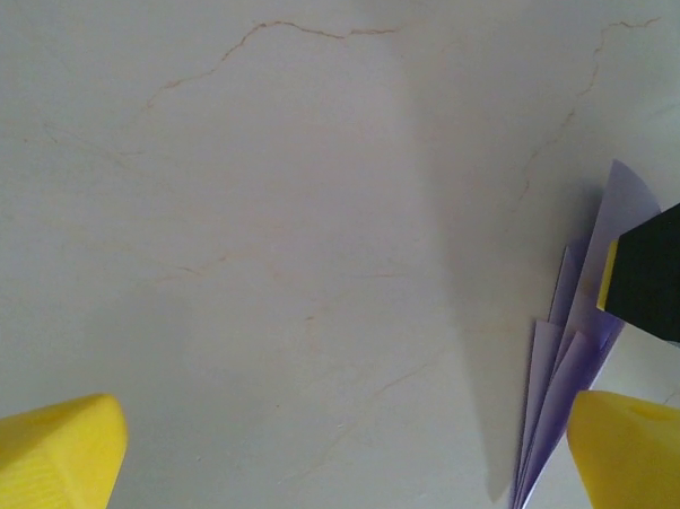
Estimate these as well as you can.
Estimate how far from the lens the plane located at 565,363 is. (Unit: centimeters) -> 23.3 cm.
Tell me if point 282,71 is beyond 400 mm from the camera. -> no
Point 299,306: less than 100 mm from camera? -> no
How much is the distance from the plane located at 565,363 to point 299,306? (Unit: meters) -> Just about 0.149 m.
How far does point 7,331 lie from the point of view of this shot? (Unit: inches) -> That's 5.6 in.
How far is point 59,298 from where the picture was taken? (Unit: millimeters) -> Looks like 150 mm.
